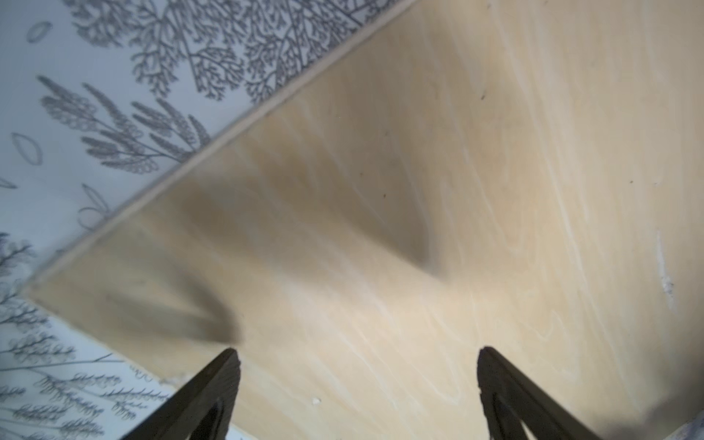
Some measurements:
### depth check: the spot at <388, 121> vs the spot at <629, 204>, which is farther
Answer in a sentence.
In this photo, of the spot at <388, 121> and the spot at <629, 204>, the more distant one is the spot at <629, 204>.

### depth check: the spot at <395, 335> vs the spot at <212, 402>, which is farther
Answer in a sentence.
In this photo, of the spot at <395, 335> and the spot at <212, 402>, the more distant one is the spot at <395, 335>.

### does the spot at <574, 162> sit further than 20 cm away from the lens
True or false?
false

### What's the camera's distance to the spot at <453, 338>? Answer in a sentence.
The picture puts the spot at <453, 338> at a depth of 13.6 cm.

### please estimate depth for the spot at <635, 188>
Answer in a sentence.
The picture puts the spot at <635, 188> at a depth of 13.1 cm.

### Measure the spot at <453, 338> to the spot at <212, 402>, straight line. Answer in a sentence.
A straight line from the spot at <453, 338> to the spot at <212, 402> would be 11.5 cm long.

